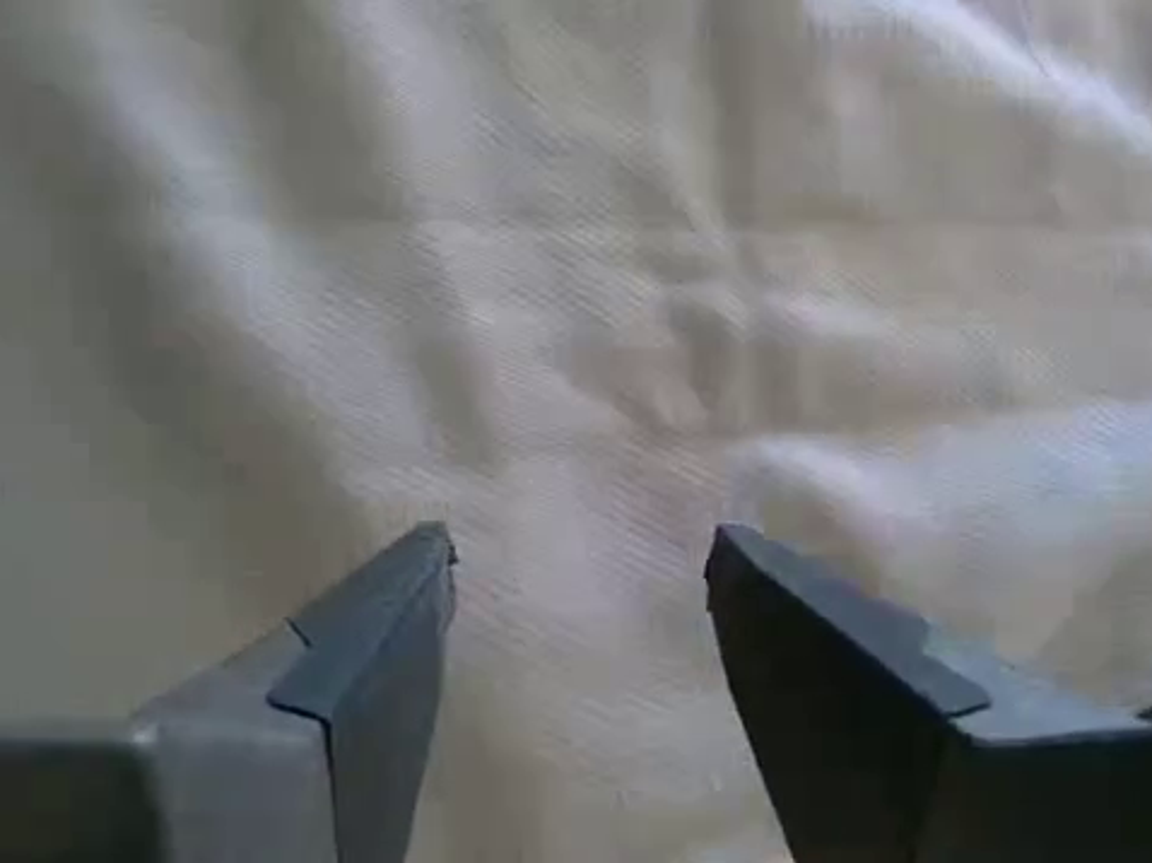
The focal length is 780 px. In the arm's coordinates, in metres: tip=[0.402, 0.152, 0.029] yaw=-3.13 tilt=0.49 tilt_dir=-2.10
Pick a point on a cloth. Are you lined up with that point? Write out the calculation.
Cloth: pixel (584, 276)
Going straight down, the gripper lands at: (505, 539)
Error right in the image: about 0.019 m
Error up in the image: about 0.059 m
Image right, in the arm's axes = (cos(yaw), sin(yaw)) = (cos(-3.13), sin(-3.13)) = (-1.000, -0.012)
Image up, in the arm's axes = (-sin(yaw), cos(yaw)) = (0.012, -1.000)
Move = error right * image right + error up * image up = 0.019 * (-1.000, -0.012) + 0.059 * (0.012, -1.000) = (-0.018, -0.059) m
Target = tip + move = (0.402, 0.152) + (-0.018, -0.059) = (0.384, 0.093) m
Length of the move = sqrt((-0.018)^2 + (-0.059)^2) = 0.062 m
Lined up (within 0.02 m)? 0.062 >= 0.02, so no
